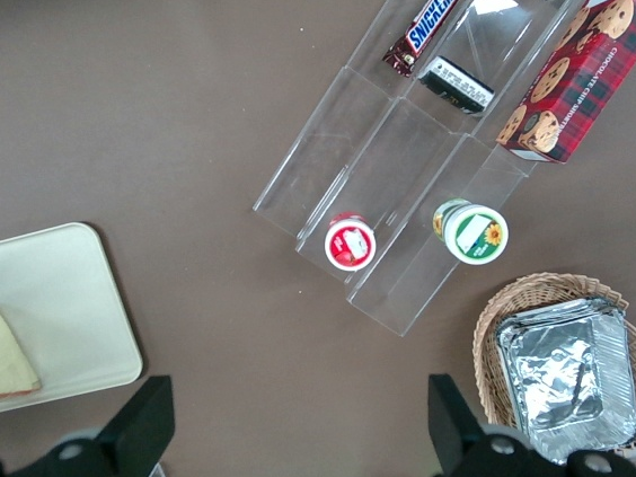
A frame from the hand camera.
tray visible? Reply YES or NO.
YES
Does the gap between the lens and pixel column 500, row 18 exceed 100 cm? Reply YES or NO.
NO
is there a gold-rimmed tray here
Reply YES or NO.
NO
